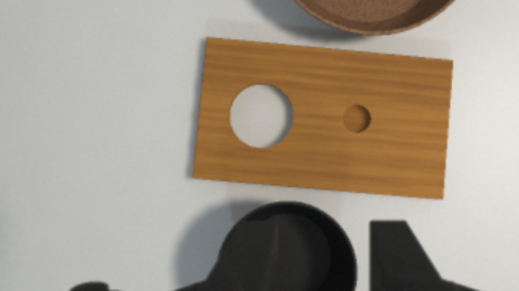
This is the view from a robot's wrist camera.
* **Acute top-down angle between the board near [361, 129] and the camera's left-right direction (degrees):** 5
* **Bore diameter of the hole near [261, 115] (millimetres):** 37
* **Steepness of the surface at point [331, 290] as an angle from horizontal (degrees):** 74
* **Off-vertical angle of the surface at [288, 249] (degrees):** 90
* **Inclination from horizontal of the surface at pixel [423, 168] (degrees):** 0
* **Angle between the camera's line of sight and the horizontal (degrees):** 87
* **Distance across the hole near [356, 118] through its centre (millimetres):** 16
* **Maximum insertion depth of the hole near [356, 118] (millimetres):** 7
